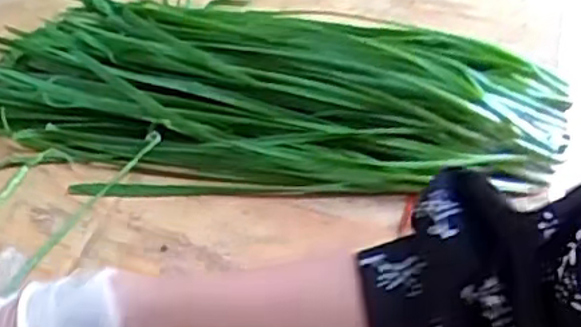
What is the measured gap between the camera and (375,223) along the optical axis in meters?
0.565

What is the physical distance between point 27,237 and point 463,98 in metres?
0.347

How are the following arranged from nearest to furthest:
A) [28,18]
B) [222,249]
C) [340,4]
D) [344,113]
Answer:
[222,249] → [344,113] → [28,18] → [340,4]

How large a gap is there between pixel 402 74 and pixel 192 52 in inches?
7.10

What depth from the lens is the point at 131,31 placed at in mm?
693

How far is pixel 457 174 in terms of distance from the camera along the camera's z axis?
1.150ft

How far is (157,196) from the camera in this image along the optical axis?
57.0cm

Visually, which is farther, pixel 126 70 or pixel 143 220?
pixel 126 70

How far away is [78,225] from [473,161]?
0.300 m

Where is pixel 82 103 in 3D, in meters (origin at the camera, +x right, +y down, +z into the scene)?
(-0.175, -0.050, 0.624)

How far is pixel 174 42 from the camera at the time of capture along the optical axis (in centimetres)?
66.2

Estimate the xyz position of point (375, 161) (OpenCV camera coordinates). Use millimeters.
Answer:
(63, -1, 580)

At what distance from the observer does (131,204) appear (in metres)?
0.562

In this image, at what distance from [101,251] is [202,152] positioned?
0.412 feet

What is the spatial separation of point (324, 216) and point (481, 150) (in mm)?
129

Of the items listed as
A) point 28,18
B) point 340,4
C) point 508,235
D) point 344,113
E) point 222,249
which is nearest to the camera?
point 508,235

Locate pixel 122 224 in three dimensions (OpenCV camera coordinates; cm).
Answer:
(-12.5, 4.5, 54.8)

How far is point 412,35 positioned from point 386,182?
6.20 inches

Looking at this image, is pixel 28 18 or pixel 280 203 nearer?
pixel 280 203

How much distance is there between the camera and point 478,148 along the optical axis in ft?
1.931

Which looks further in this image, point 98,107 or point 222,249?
point 98,107

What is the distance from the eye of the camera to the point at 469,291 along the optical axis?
11.99 inches

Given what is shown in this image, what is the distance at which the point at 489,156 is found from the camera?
1.926 ft
